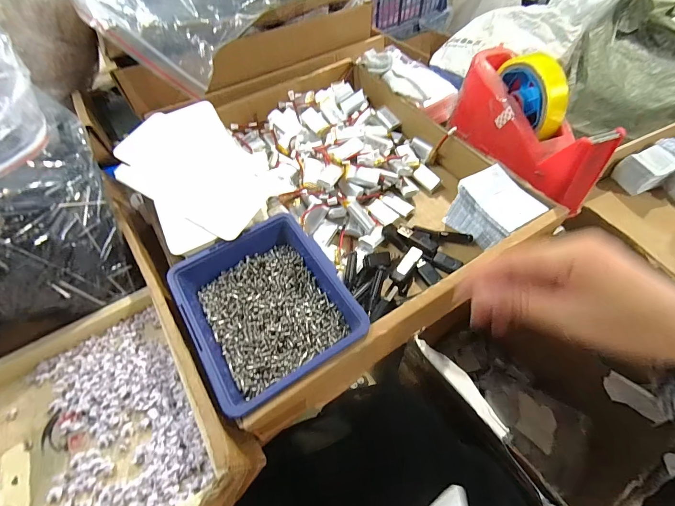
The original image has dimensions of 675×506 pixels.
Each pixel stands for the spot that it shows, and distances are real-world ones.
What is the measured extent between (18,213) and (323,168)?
0.880 feet

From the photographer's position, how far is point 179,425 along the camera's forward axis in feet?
0.85

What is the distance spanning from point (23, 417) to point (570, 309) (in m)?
0.42

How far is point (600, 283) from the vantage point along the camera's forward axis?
184 mm

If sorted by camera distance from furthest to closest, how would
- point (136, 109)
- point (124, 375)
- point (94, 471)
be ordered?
1. point (136, 109)
2. point (124, 375)
3. point (94, 471)

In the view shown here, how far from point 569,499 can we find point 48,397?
35.01 inches

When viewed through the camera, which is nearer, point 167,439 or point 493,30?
point 167,439

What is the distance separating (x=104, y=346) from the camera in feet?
1.00

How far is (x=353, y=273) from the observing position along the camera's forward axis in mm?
327

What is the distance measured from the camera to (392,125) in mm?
459

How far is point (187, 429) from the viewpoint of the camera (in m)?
0.26

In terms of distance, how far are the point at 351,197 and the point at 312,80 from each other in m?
0.22

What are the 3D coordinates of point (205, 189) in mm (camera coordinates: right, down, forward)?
(-140, -68, 350)

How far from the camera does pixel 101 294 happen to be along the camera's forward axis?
30.5 centimetres

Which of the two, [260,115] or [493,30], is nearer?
[260,115]

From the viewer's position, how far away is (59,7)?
0.40 metres

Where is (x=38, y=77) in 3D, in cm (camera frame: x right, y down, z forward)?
(-38.6, -22.6, 42.5)

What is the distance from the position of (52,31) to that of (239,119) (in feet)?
0.82

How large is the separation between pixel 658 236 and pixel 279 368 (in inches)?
24.94

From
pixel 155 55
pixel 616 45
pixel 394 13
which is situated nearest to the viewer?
pixel 155 55

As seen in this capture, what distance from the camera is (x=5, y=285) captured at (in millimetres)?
262

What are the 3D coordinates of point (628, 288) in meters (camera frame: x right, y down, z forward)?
(0.160, 0.019, 0.181)

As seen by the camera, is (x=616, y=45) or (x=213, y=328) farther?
(x=616, y=45)
